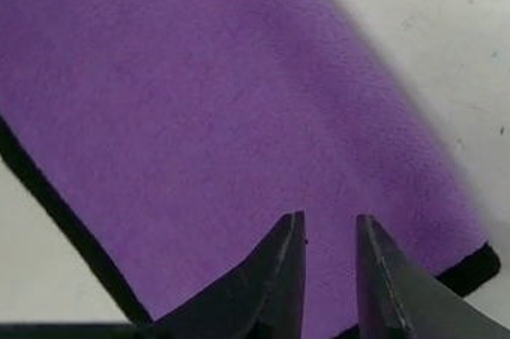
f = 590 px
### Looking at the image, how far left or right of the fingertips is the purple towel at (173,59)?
56 mm left.

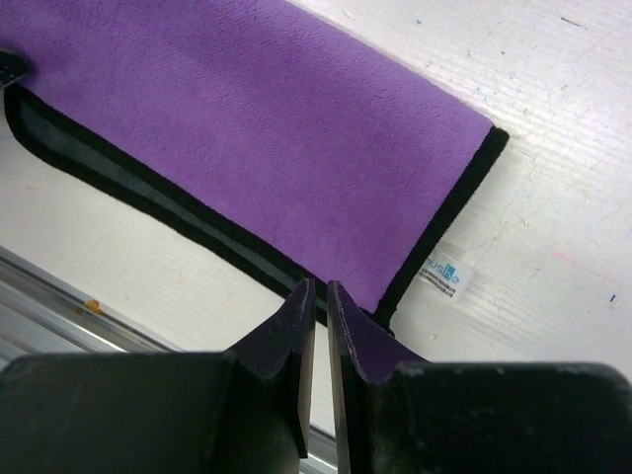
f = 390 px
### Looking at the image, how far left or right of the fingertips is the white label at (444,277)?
71 mm right.

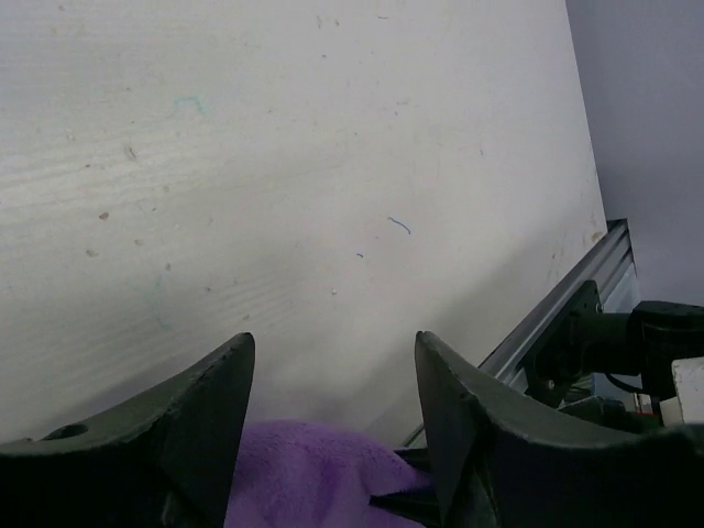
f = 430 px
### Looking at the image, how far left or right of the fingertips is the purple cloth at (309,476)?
12 mm left.

